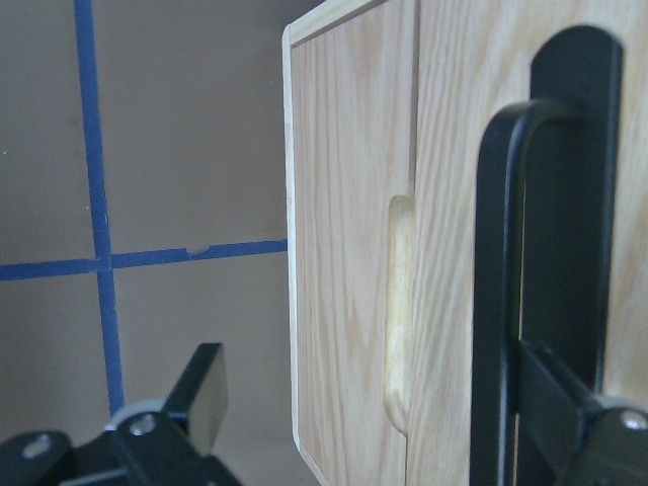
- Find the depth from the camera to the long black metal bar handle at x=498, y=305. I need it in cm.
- I'd say 13.3 centimeters.
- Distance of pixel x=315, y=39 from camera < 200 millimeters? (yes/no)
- No.
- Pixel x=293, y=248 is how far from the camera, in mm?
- 355 millimeters from the camera.
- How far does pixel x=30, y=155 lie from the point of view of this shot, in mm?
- 281 millimeters, roughly.
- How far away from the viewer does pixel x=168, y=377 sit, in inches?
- 13.5 inches, roughly.
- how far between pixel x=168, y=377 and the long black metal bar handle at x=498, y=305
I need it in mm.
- Looks like 278 millimeters.
